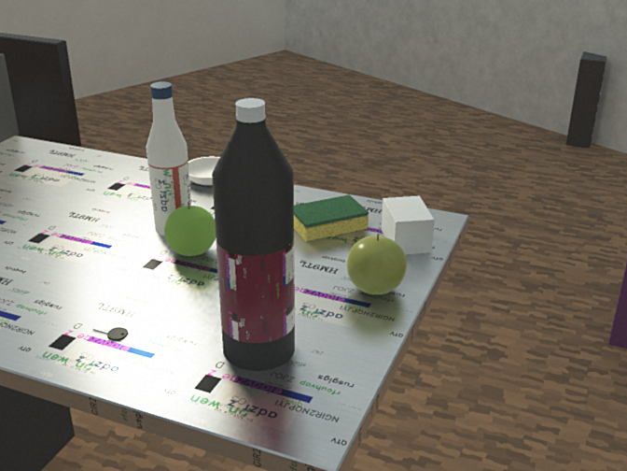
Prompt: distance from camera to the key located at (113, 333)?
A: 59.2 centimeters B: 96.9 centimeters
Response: B: 96.9 centimeters

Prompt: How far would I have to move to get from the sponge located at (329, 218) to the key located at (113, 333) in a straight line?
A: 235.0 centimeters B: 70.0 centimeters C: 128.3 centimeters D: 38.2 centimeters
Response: D: 38.2 centimeters

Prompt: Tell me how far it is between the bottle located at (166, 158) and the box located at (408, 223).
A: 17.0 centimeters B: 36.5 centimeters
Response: B: 36.5 centimeters

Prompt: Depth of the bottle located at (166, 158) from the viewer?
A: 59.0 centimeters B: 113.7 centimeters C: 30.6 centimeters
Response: B: 113.7 centimeters

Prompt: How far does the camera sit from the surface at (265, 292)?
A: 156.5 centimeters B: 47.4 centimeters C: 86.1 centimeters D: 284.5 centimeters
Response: C: 86.1 centimeters

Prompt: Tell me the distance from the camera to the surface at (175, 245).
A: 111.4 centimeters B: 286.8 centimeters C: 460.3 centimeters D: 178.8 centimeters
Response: A: 111.4 centimeters

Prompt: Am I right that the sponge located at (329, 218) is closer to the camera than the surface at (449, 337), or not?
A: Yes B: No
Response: A: Yes

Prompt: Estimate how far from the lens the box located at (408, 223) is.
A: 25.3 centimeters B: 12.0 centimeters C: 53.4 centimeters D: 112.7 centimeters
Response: D: 112.7 centimeters

